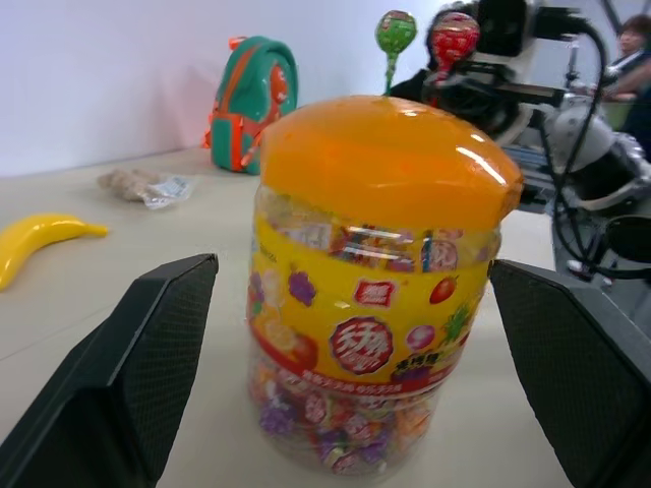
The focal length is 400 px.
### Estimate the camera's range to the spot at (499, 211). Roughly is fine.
About 14 centimetres.

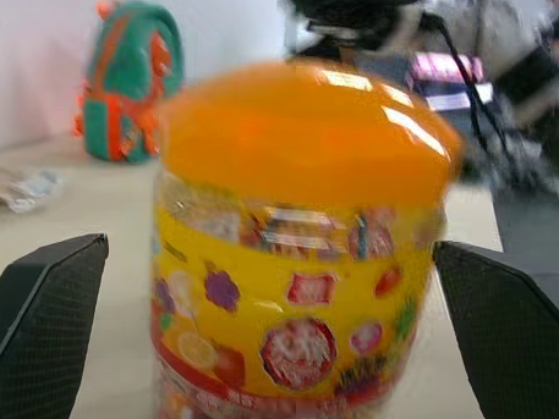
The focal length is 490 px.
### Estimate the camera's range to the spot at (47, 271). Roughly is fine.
About 7 centimetres.

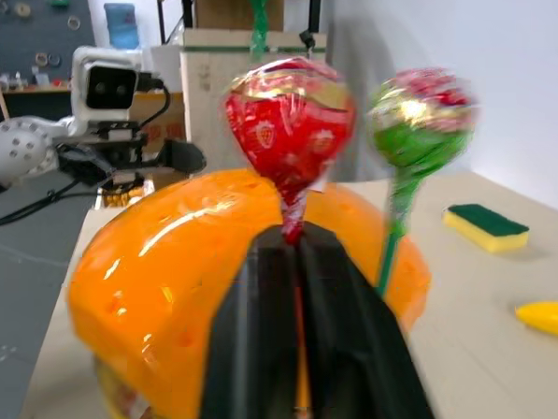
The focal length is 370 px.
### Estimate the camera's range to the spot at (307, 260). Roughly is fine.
About 8 centimetres.

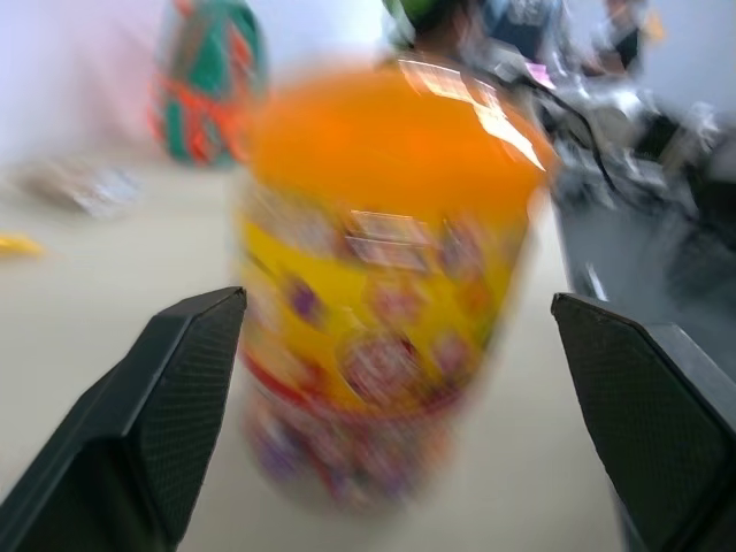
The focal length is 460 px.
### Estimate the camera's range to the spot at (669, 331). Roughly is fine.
About 7 centimetres.

